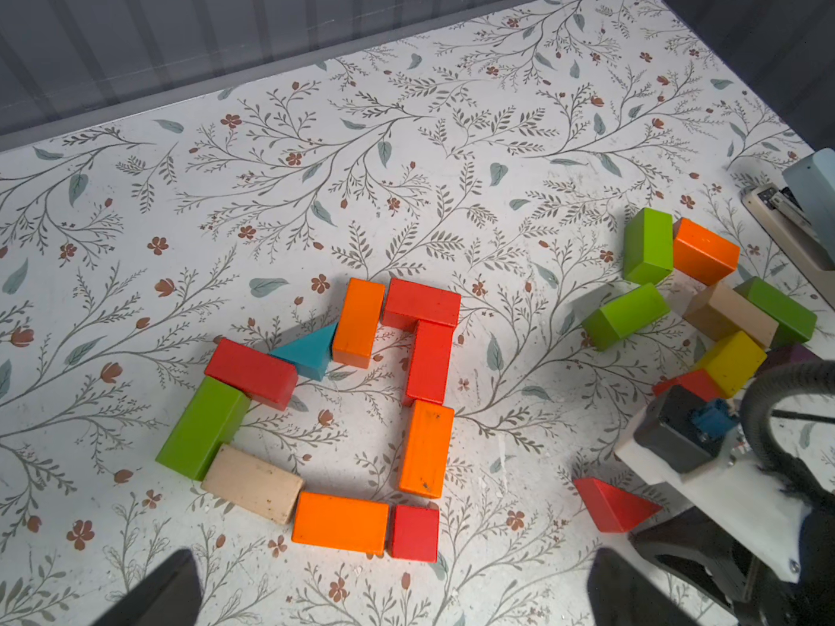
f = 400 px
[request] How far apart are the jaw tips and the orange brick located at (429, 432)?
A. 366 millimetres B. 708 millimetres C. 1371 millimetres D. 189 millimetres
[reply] D
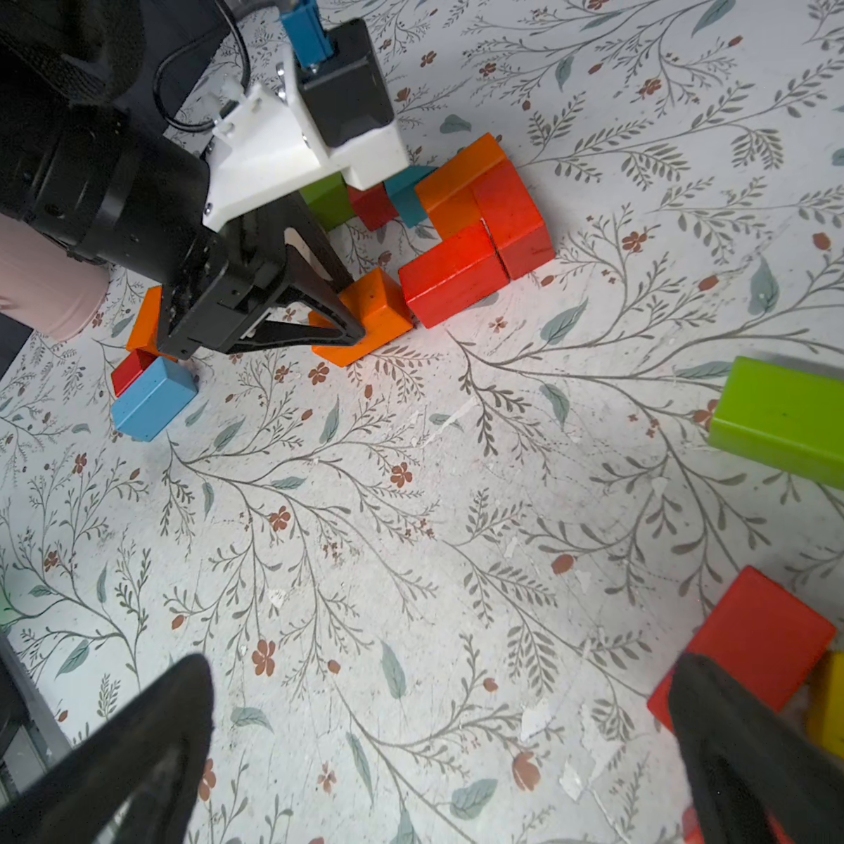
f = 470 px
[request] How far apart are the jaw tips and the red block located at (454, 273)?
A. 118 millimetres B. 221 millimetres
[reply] B
